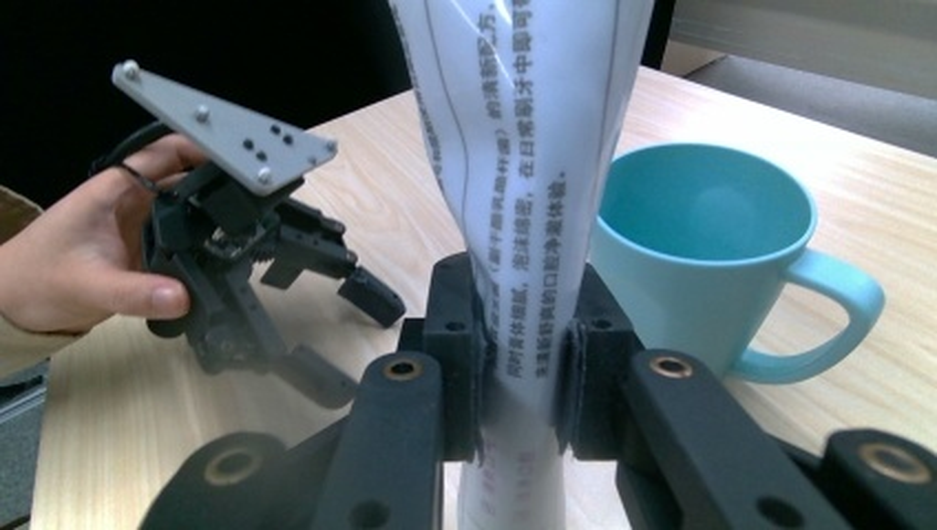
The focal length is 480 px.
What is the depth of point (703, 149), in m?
0.228
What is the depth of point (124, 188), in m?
0.223
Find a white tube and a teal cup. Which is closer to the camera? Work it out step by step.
White tube: at (524, 62), depth ≈ 5.6 cm
Teal cup: at (708, 215), depth ≈ 24.4 cm
Comparison: 5.6 < 24.4
Closer: white tube
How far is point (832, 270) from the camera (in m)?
0.171
